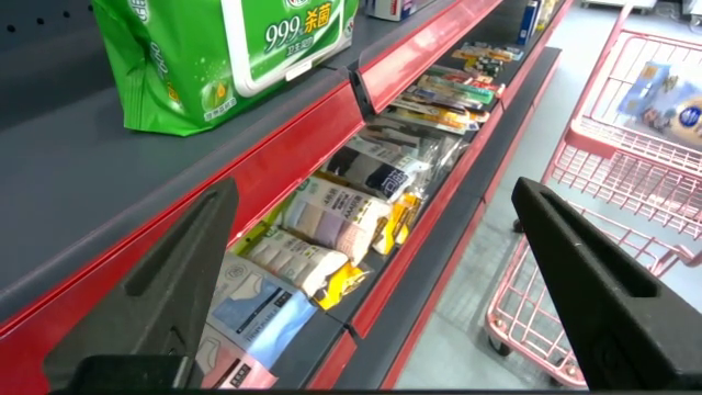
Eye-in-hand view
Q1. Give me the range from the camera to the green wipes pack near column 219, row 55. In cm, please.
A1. about 20.9 centimetres

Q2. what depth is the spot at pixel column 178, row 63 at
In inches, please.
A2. about 7.8 inches

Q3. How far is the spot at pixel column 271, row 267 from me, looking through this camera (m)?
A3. about 0.629 metres

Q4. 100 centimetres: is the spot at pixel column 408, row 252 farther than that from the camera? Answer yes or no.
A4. no

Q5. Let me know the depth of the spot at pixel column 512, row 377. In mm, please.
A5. about 1028 millimetres

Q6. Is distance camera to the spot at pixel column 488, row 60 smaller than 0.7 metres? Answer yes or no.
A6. no

